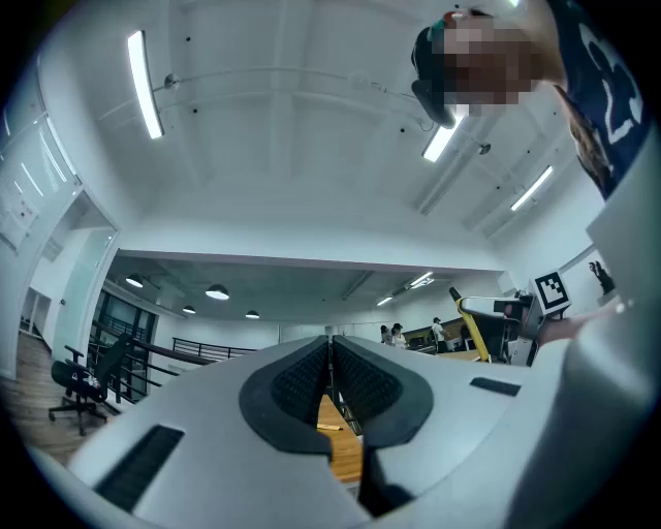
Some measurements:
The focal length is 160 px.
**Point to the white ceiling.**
(311,133)

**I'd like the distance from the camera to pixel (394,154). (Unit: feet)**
7.3 feet

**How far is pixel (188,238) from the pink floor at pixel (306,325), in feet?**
not in view

